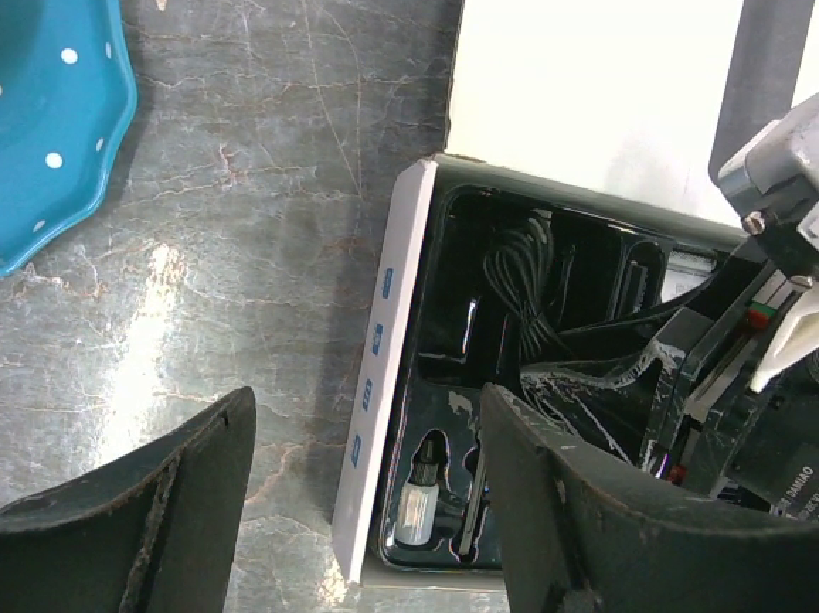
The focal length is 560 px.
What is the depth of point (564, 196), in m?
0.271
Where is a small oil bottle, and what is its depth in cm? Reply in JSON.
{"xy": [420, 489], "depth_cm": 27.6}
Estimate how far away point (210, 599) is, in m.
0.109
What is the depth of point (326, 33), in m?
0.290
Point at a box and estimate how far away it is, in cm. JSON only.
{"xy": [590, 106], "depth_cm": 26.4}
